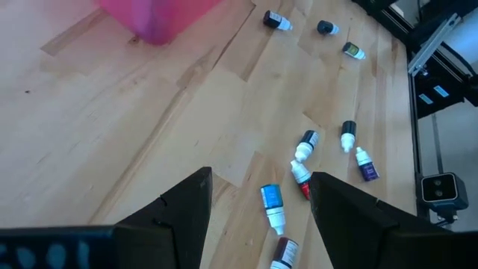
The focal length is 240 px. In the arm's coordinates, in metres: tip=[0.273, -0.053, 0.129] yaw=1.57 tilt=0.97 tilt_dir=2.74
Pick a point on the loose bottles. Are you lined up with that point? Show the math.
Loose bottles: pixel (272, 202)
Spot straight below the gripper: (180, 222)
Offset right in the image ≈ 0.083 m
Offset up in the image ≈ 0.024 m
Image right, in the arm's axes = (cos(yaw), sin(yaw)) = (cos(1.57), sin(1.57)) = (0.001, 1.000)
Image up, in the arm's axes = (-sin(yaw), cos(yaw)) = (-1.000, 0.001)
Move = offset right · image right + offset up · image up = 0.083 · (0.001, 1.000) + 0.024 · (-1.000, 0.001) = (-0.024, 0.083) m
Target = tip + move = (0.273, -0.053) + (-0.024, 0.083) = (0.249, 0.030) m
Length of the move = √((-0.024)² + 0.083²) = 0.086 m
Lined up (within 0.02 m)? 0.086 ≥ 0.02, so no
